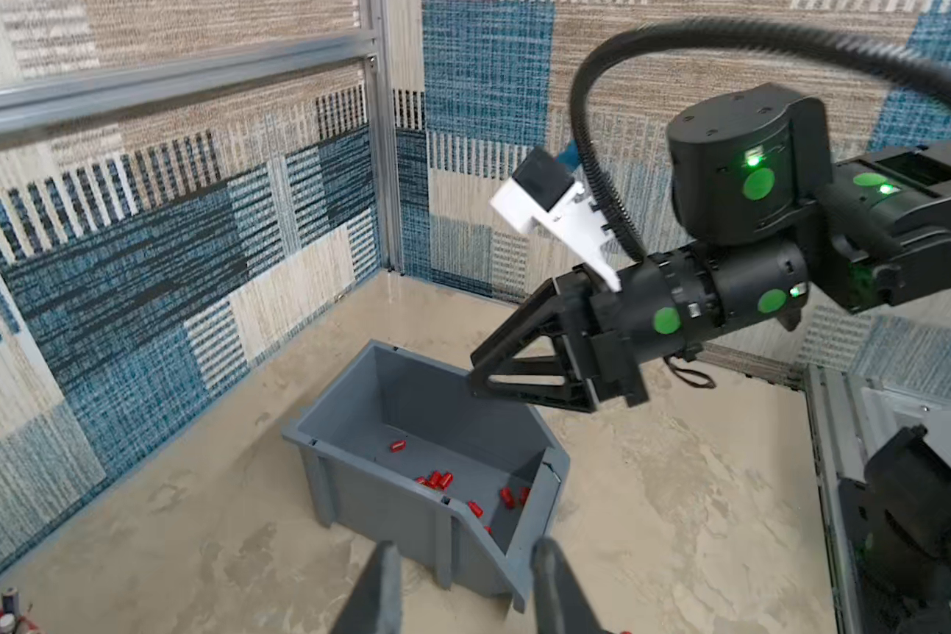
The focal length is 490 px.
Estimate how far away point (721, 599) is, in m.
0.452
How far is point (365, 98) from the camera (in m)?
0.838
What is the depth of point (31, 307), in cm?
47.1
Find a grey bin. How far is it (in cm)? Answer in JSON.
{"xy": [399, 395], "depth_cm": 59.7}
